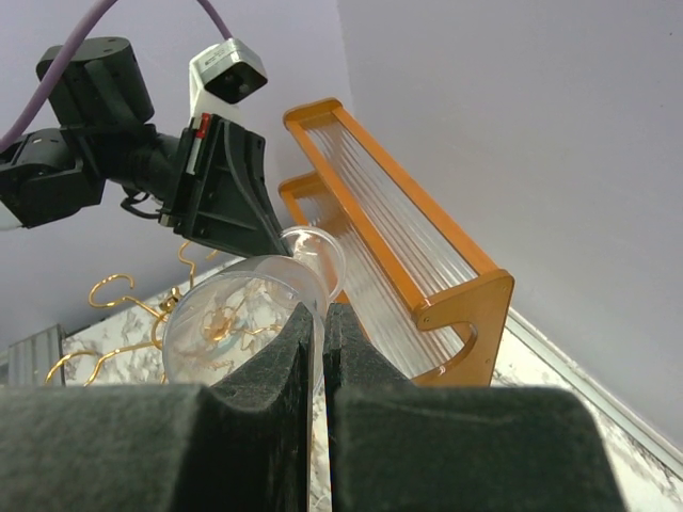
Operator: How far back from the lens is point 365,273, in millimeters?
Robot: About 849 mm.
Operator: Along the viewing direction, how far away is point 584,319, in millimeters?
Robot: 610 mm, roughly.
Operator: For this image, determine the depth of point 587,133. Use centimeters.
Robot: Close to 48.0 cm.
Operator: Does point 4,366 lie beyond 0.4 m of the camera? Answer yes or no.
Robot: Yes.
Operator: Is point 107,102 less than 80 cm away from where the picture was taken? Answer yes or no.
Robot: Yes.
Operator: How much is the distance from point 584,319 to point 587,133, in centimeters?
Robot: My estimate is 27.6 cm.
